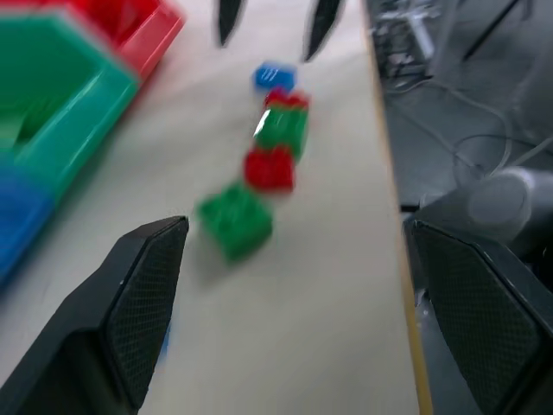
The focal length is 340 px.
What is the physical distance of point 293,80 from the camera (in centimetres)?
29.6

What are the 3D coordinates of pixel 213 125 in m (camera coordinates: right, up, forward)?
(-0.050, 0.066, 0.269)

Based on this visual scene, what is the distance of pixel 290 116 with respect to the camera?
0.805 feet

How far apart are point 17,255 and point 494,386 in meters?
0.201

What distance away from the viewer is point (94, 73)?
0.802 feet

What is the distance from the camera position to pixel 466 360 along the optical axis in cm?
7.5

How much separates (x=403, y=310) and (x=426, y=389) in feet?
0.112

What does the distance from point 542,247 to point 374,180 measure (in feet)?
0.796

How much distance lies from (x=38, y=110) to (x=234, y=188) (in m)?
0.180

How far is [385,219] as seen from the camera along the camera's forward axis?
197 millimetres

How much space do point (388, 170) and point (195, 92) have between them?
0.184 m

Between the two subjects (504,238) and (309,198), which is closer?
(309,198)

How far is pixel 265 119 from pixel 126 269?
0.632 ft

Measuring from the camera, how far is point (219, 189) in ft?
0.727

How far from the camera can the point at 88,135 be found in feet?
0.729

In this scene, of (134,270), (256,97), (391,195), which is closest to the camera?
(134,270)

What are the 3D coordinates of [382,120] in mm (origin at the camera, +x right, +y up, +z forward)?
(81, 67, 259)

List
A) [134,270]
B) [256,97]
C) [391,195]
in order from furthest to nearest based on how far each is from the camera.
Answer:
[256,97], [391,195], [134,270]

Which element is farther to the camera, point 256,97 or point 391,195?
point 256,97

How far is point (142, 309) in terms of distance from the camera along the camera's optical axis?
6.8cm

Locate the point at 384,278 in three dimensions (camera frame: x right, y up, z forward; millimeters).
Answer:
(55, -35, 171)

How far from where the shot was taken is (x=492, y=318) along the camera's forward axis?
2.64 inches
